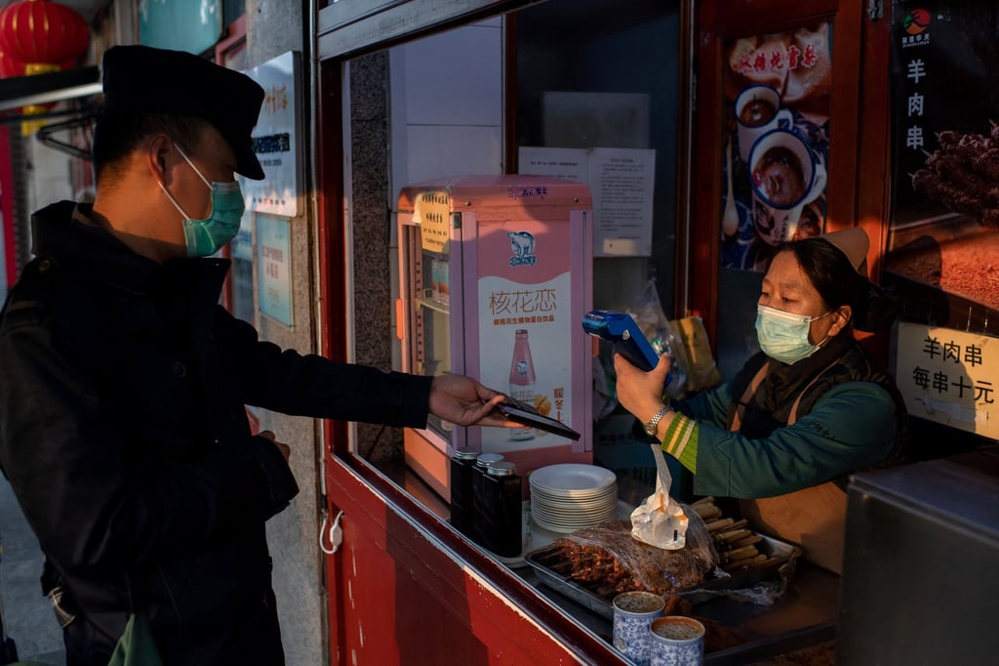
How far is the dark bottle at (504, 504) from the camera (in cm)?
237.1
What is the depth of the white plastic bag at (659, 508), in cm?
211.5
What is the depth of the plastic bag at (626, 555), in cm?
210.0
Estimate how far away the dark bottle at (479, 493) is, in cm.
245.9
